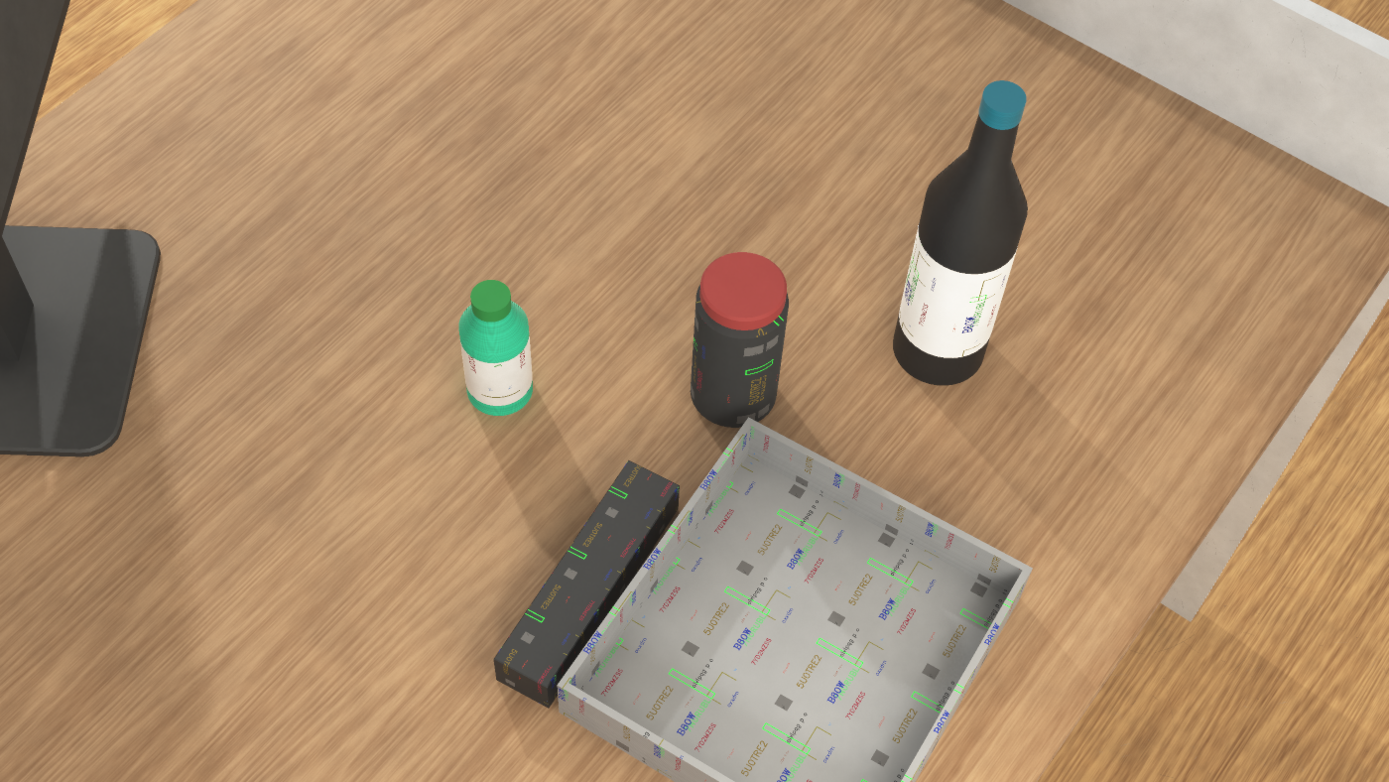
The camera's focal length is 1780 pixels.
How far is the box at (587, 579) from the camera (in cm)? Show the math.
Physical size ≈ 19.5 cm
Edges: (516, 690), (656, 474)
Size in the image = √((656 − 516)² + (690 − 474)²) = 257 px
Depth = focal length × physical size / size in the image = 1780 × 19.5 / 257 = 135.1 cm
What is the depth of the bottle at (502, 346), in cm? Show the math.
Physical size ≈ 5.1 cm
Edges: (461, 350), (529, 344)
Size in the image = √((529 − 461)² + (350 − 344)²) = 68 px
Depth = focal length × physical size / size in the image = 1780 × 5.1 / 68 = 133.5 cm
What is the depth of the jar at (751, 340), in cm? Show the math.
Physical size ≈ 6.8 cm
Edges: (693, 337), (783, 342)
Size in the image = √((783 − 693)² + (342 − 337)²) = 90 px
Depth = focal length × physical size / size in the image = 1780 × 6.8 / 90 = 134.5 cm
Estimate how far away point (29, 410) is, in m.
1.391
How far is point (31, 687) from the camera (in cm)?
127.5
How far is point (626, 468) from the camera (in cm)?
134.9
